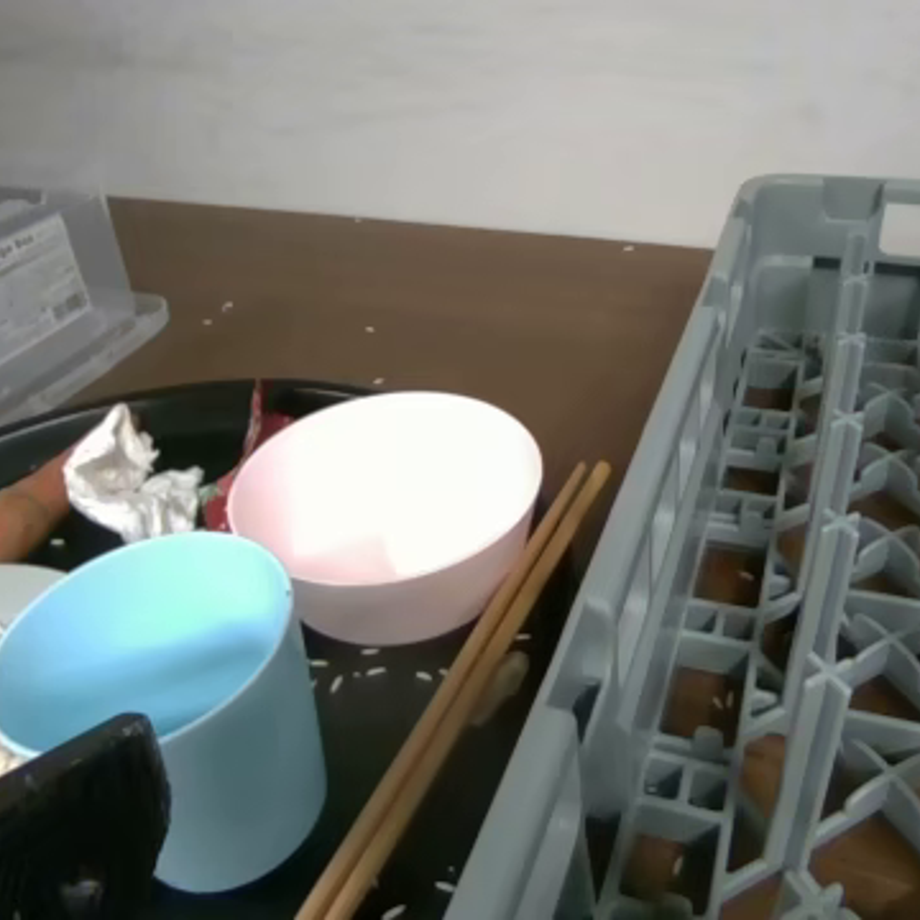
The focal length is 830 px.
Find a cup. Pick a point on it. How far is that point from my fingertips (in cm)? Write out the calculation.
Where the fingertips would meet: at (550, 762), depth ≈ 9.5 cm
Cup: at (159, 637), depth ≈ 24.5 cm
Ahead = object depth − fingertip depth = 24.5 − 9.5 = 15.0 cm
Right of the fingertips ≈ -11.6 cm
Down from the fingertips ≈ 1.9 cm
Total distance = √(ahead² + right² + down²) = √(15.0² + (-11.6)² + 1.9²) = 19.1 cm
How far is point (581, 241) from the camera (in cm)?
63.8
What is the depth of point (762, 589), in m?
0.31
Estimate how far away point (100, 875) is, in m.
0.08
